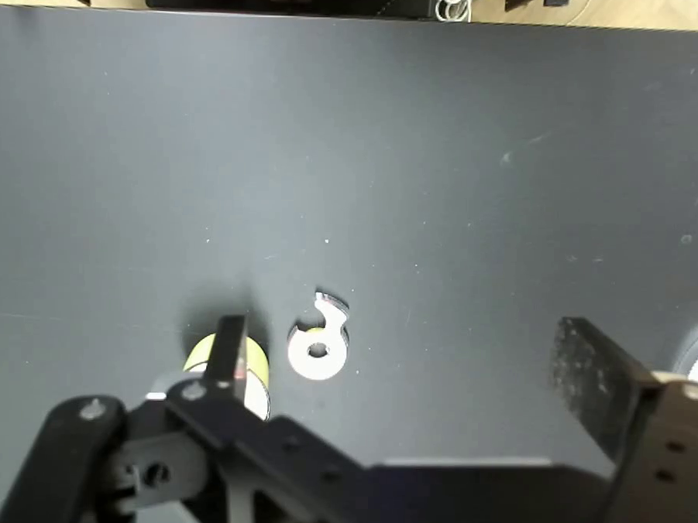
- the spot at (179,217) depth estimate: 558 mm
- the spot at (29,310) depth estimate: 568 mm
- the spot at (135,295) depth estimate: 574 mm
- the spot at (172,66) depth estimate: 519 mm
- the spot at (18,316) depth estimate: 568 mm
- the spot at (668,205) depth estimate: 606 mm
